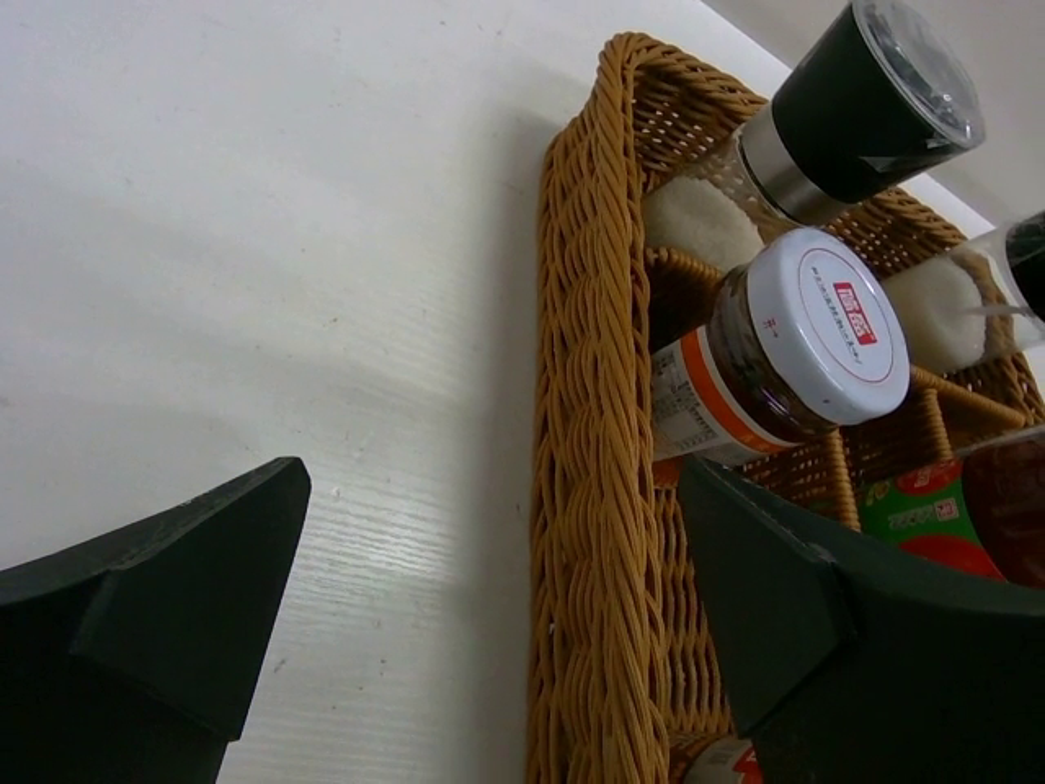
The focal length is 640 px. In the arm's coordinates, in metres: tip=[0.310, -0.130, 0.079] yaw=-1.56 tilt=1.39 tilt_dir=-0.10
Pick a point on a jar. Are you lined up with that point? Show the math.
Jar: pixel (825, 325)
Where the gripper would land if lowered vertically: (385, 537)
Error right in the picture: about 0.086 m
Error up in the picture: about 0.048 m
Picture right, in the arm's axes = (cos(yaw), sin(yaw)) = (cos(-1.56), sin(-1.56)) = (0.011, -1.000)
Picture up, in the arm's axes = (-sin(yaw), cos(yaw)) = (1.000, 0.011)
Move = error right * picture right + error up * picture up = 0.086 * (0.011, -1.000) + 0.048 * (1.000, 0.011) = (0.049, -0.085) m
New position = tip + move = (0.310, -0.130) + (0.049, -0.085) = (0.359, -0.215) m
Distance to move = sqrt(0.049^2 + (-0.085)^2) = 0.098 m
Lined up (within 0.02 m)? 0.098 >= 0.02, so no
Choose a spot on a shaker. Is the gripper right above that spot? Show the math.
Shaker: pixel (874, 100)
Where the gripper would land if lowered vertically: (385, 537)
Error right in the picture: about 0.090 m
Error up in the picture: about 0.113 m
Picture right, in the arm's axes = (cos(yaw), sin(yaw)) = (cos(-1.56), sin(-1.56)) = (0.011, -1.000)
Picture up, in the arm's axes = (-sin(yaw), cos(yaw)) = (1.000, 0.011)
Move = error right * picture right + error up * picture up = 0.090 * (0.011, -1.000) + 0.113 * (1.000, 0.011) = (0.114, -0.089) m
New position = tip + move = (0.310, -0.130) + (0.114, -0.089) = (0.424, -0.219) m
Distance to move = sqrt(0.114^2 + (-0.089)^2) = 0.145 m
Lined up (within 0.02 m)? 0.145 >= 0.02, so no
